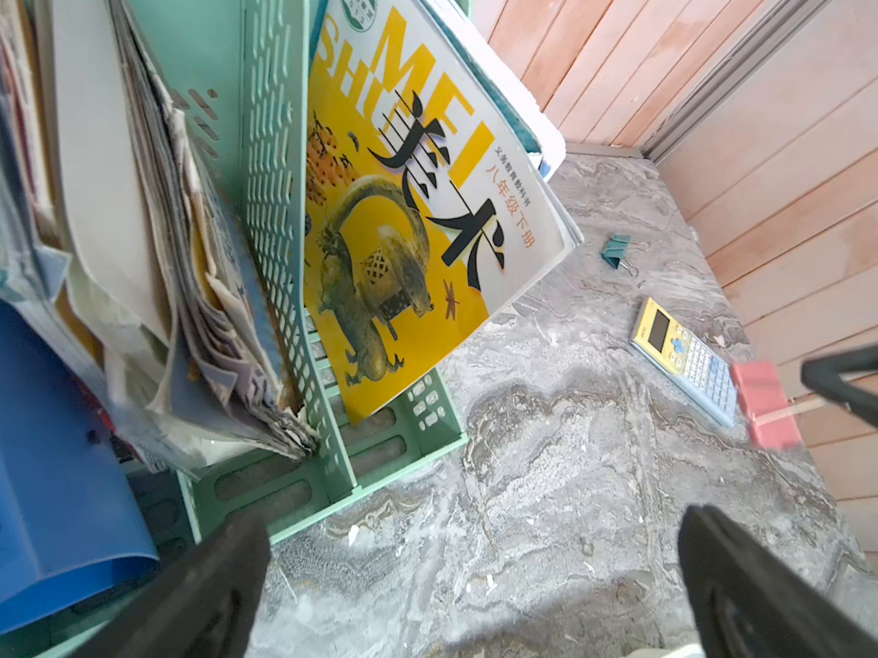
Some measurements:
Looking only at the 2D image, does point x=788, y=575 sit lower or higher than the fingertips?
lower

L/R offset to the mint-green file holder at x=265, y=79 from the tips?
11.7cm left

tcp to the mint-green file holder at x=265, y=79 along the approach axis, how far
20.7cm

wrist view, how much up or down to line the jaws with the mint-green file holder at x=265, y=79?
6.9cm up

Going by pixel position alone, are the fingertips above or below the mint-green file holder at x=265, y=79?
below

